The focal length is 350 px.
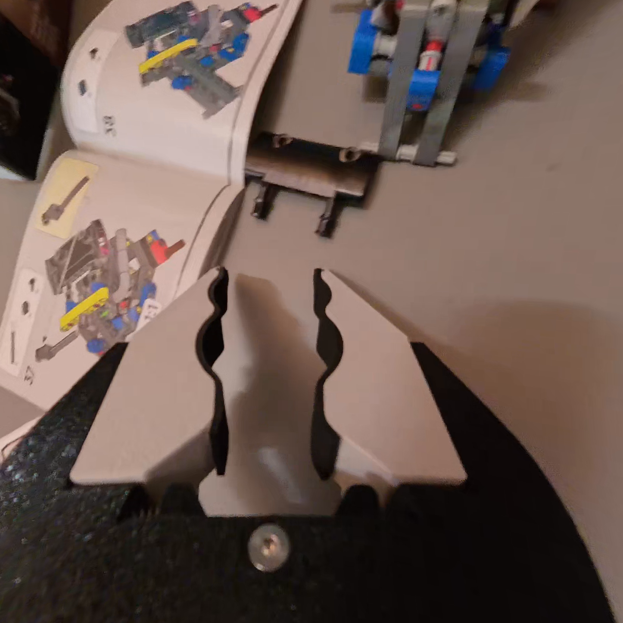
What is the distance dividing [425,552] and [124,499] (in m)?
0.048

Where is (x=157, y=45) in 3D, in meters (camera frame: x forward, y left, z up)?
(0.162, 0.078, 0.132)

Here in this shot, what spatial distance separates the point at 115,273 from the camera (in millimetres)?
156

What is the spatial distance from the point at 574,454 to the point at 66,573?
0.154 m

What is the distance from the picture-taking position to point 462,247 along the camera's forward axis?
14.9cm

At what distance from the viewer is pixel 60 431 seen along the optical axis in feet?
0.213

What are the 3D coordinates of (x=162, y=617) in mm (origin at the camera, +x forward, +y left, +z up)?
(42, 19, -38)

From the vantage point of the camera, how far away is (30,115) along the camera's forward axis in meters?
0.172

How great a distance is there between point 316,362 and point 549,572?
101 millimetres

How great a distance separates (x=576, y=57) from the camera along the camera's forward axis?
155 millimetres

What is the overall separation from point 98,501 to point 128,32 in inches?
8.43

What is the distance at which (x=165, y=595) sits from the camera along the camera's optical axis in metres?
0.043

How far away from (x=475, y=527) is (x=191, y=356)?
6.7 cm

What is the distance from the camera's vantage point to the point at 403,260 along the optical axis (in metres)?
0.151

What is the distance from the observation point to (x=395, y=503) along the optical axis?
0.066 metres

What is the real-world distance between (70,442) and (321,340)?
0.071 m

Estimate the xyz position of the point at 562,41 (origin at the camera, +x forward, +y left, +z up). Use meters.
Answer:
(0.156, -0.102, 0.112)

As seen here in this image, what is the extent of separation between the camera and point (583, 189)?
14.7 cm
